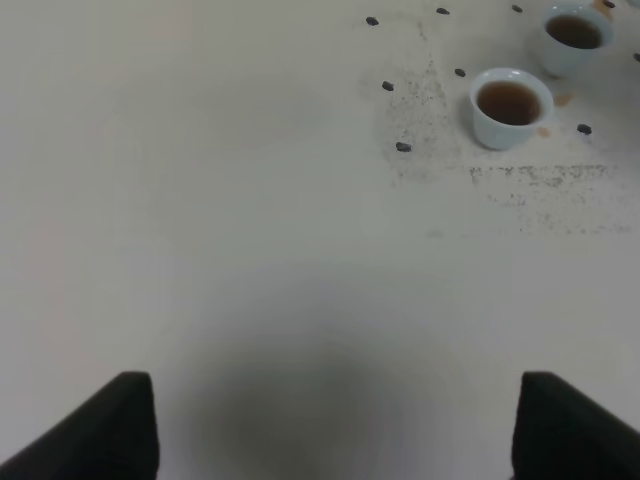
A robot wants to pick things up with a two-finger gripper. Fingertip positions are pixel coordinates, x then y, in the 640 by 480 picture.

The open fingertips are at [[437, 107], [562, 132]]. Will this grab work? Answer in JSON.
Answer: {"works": true}

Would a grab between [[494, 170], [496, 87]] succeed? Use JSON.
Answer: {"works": true}

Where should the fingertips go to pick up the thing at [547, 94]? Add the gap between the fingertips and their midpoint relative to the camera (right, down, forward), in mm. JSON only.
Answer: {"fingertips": [[446, 108], [553, 146]], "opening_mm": 78, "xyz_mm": [122, -82, 429]}

